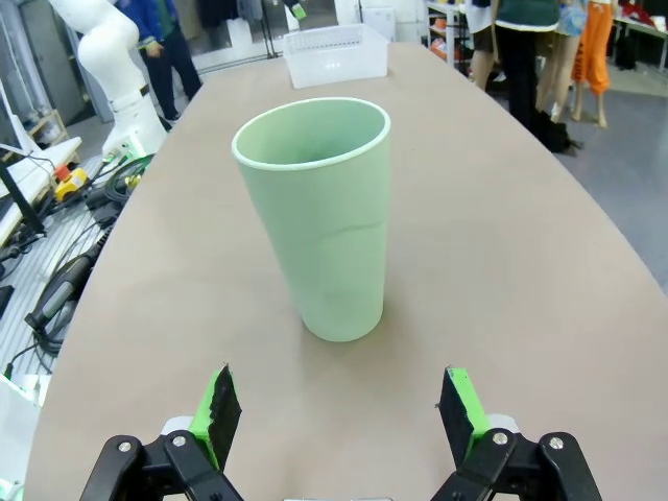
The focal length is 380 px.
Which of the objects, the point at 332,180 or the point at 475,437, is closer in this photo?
the point at 475,437

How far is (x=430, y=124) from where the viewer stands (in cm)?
53.0

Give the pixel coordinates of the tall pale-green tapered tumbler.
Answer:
[318, 215]

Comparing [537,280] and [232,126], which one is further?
[232,126]

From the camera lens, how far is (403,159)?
0.464 metres

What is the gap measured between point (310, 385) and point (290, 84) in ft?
2.232

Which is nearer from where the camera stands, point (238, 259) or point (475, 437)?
point (475, 437)

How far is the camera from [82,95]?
12.338 feet

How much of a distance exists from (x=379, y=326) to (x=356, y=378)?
0.159 ft

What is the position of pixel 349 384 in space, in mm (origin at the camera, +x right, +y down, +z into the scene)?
(7, 87, 257)

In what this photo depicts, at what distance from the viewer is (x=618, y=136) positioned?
2082 millimetres

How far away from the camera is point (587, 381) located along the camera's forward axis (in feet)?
0.745

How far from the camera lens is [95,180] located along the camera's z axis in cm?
77.7

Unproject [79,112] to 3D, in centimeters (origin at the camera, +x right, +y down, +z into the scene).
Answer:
(-335.0, -193.4, 379.5)

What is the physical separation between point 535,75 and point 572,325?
191.6 centimetres

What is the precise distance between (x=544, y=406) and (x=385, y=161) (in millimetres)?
195

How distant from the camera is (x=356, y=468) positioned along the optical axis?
0.214m

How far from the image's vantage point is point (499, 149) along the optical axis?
1.508ft
